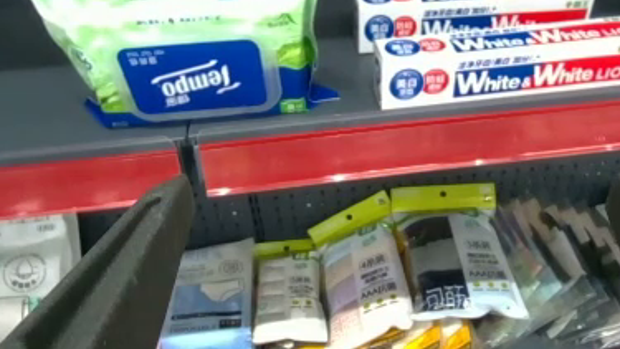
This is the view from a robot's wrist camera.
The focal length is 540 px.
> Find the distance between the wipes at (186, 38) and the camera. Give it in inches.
14.8 in.
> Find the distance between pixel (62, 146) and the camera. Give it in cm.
41.7 cm.
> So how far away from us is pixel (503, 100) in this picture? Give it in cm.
41.9 cm.
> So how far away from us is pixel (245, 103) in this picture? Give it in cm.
41.3 cm.
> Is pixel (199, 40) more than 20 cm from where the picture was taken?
Yes.
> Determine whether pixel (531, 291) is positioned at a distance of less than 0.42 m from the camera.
No.
